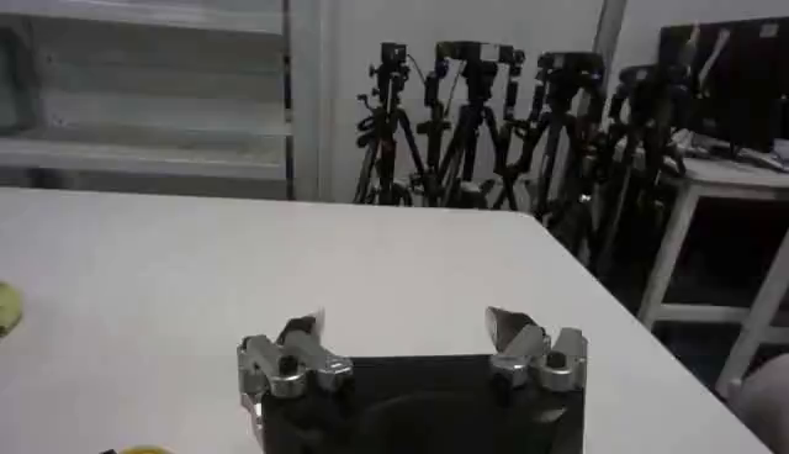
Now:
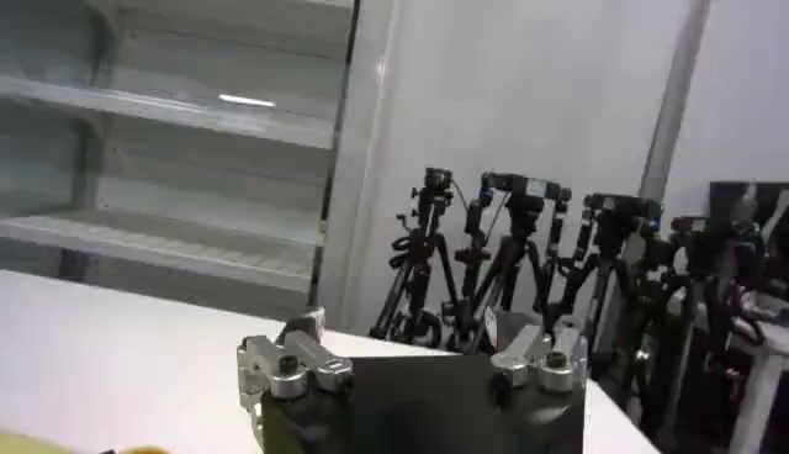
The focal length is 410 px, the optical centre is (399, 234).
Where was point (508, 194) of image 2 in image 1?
[463, 62]
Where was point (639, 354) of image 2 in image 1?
[583, 197]
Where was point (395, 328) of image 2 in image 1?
[370, 202]
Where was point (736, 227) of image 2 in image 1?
[673, 73]
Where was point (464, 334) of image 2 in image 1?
[432, 199]
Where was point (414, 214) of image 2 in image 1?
[375, 92]
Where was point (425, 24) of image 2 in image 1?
out of view
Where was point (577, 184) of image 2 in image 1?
[532, 44]
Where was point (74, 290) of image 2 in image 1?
[79, 197]
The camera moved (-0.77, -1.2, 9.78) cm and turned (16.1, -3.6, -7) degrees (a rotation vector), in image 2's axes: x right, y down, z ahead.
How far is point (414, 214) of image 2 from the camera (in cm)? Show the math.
In image 1: (375, 92)
Lens distortion: small
Without the rotation = (375, 92) rotated by (-16.1, 3.6, 7) degrees = (411, 212)
Shift in x = 411 − 414 = -3 px, too small to triangulate
Depth ≈ 122.0 cm
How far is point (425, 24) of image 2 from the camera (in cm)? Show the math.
In image 1: out of view, so can't triangulate
Depth ≈ 145.6 cm
